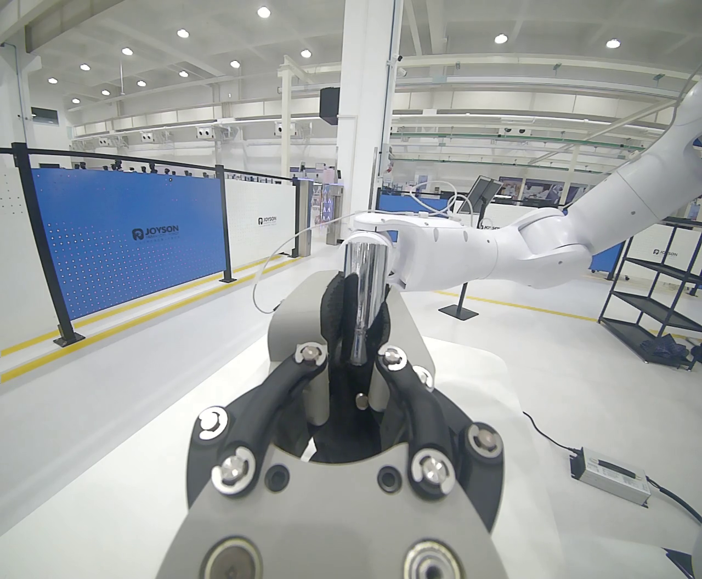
Say the depth of pixel (294, 31).
a. 2.12 m
b. 4.58 m
Answer: b. 4.58 m
What's farther from the viewpoint: pixel (616, 361) or the lock at (363, 267)?
a. pixel (616, 361)
b. the lock at (363, 267)
Answer: a. pixel (616, 361)
Estimate depth: pixel (484, 202).
a. 2.22 m
b. 0.91 m
c. 1.42 m
d. 0.58 m
Answer: a. 2.22 m
What distance is pixel (470, 367) from the camera at?
a. 0.62 m
b. 1.28 m
Answer: a. 0.62 m
